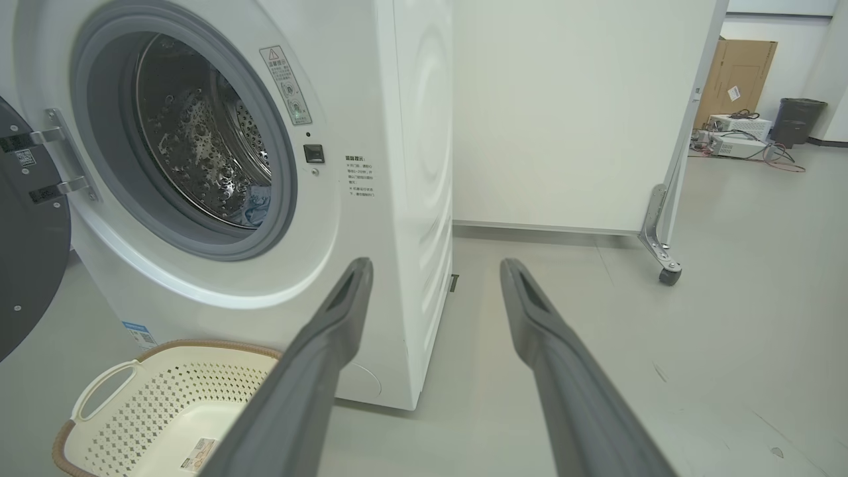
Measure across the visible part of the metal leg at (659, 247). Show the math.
Physical size ≈ 23.1 cm
Opposite edges: (650, 197), (666, 283)
Size in the image = sqrt((666 - 650)^2 + (283 - 197)^2) = 87 px
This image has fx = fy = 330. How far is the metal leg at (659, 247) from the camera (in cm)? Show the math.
Distance from the camera = focal length * physical size / size in the image = 330 * 23.1 / 87 = 87.6 cm
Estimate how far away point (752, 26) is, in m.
1.988
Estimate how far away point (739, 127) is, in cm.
193.0
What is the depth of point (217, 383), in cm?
55.3
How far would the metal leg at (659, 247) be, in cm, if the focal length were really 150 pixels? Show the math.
Distance from the camera = focal length * physical size / size in the image = 150 * 23.1 / 87 = 39.8 cm
